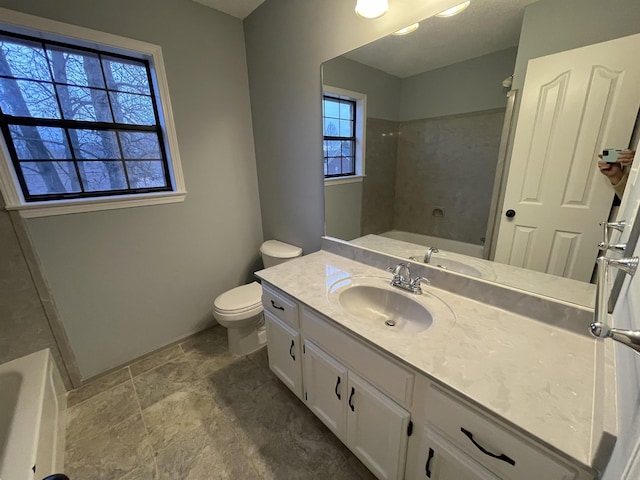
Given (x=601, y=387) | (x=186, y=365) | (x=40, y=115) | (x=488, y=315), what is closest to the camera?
(x=601, y=387)

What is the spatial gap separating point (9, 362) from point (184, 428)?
105 centimetres

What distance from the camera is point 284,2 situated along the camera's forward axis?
64.2 inches

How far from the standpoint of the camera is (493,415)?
0.66 metres

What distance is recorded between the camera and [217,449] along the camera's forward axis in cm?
135

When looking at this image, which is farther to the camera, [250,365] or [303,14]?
[250,365]

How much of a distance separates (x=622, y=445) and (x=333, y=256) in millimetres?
1379

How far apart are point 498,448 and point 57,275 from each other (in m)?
2.24

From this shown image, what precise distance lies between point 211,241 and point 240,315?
0.72 m

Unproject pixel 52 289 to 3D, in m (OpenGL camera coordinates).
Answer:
(-1.60, -0.30, -1.56)

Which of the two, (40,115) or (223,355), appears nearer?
(40,115)

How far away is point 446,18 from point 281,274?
138cm

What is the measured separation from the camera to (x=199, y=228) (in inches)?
82.0

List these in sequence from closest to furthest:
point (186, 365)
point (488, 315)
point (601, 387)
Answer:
point (601, 387), point (488, 315), point (186, 365)

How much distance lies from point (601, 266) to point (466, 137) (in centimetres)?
66

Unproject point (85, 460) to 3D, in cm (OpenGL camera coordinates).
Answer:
(-118, -111, -131)

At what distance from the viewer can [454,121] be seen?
1131 mm

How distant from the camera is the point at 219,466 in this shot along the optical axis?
4.18ft

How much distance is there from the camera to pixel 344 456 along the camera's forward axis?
131cm

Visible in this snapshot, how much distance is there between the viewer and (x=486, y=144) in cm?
106

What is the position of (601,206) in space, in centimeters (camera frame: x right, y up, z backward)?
(92, 11, -85)

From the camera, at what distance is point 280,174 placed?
6.74 feet

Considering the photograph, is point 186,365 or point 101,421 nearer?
point 101,421
